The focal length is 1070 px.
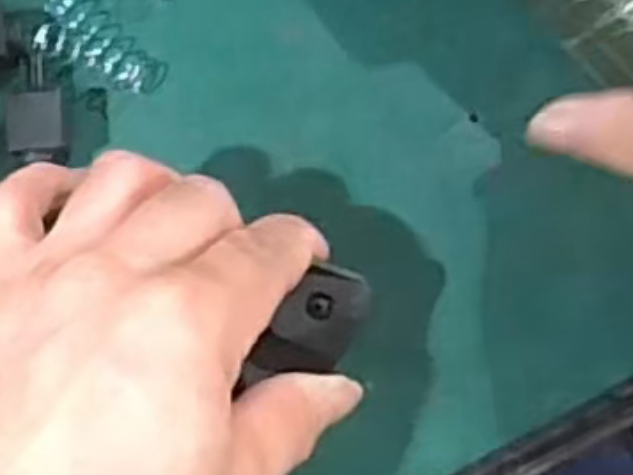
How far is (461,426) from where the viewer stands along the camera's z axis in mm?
338

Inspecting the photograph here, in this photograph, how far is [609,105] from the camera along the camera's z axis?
314 mm

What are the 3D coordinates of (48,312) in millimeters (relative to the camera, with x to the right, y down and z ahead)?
(-65, 19, 257)

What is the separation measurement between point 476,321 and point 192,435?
0.411 feet

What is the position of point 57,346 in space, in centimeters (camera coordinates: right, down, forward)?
(-6.1, 2.6, 25.1)

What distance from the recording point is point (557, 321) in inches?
13.57

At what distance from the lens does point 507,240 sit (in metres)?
0.35

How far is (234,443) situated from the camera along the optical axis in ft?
0.86

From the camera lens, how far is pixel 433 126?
0.35m

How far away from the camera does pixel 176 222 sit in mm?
278

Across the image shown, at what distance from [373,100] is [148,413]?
0.14m

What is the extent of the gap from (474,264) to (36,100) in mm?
144

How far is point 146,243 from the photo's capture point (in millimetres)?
268

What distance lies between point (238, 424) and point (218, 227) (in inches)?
2.01

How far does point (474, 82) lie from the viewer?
0.35 m

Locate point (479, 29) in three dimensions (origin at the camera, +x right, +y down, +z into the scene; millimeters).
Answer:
(49, -65, 348)
